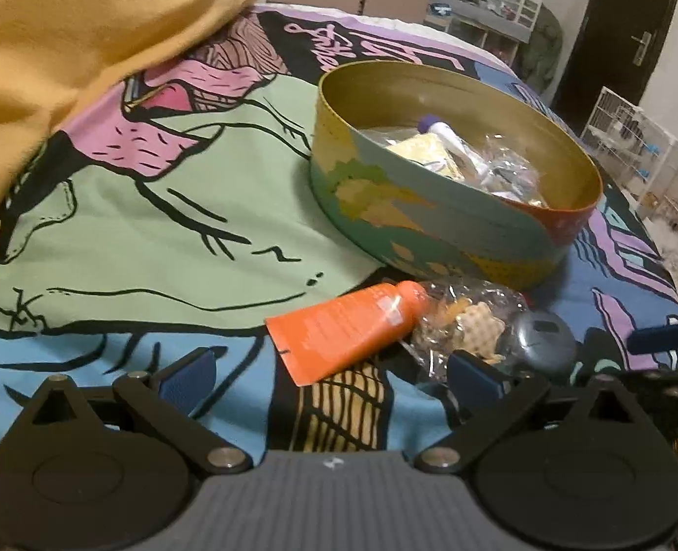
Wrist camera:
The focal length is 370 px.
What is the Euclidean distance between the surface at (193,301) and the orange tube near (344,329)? It comes to 3.6 inches.
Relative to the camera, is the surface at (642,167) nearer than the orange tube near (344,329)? Nope
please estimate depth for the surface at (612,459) Approximately 1.9 inches.
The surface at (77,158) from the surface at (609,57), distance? Around 119.1 inches, point to point.
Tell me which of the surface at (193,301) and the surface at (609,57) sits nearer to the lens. The surface at (193,301) is nearer.
